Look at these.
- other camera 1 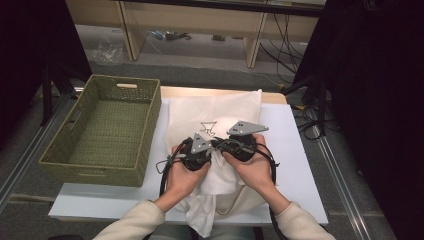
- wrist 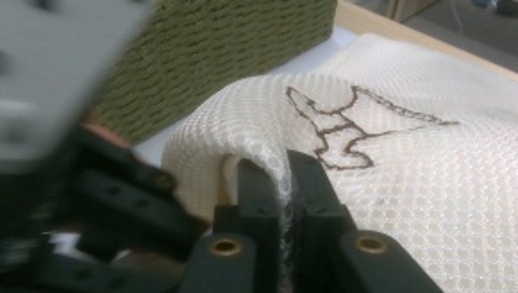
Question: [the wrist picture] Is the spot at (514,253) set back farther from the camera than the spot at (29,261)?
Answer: Yes.

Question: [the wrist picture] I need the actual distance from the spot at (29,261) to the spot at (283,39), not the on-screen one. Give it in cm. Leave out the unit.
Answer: 35.0

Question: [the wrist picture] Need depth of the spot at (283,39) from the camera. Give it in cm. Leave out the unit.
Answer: 39.5

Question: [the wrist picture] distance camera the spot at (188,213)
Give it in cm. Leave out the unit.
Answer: 14.0

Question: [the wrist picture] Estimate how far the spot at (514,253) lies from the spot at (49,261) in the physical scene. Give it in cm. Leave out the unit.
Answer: 15.8

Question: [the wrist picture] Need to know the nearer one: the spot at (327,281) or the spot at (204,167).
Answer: spot at (327,281)

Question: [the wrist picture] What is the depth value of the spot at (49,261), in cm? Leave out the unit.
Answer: 8.2

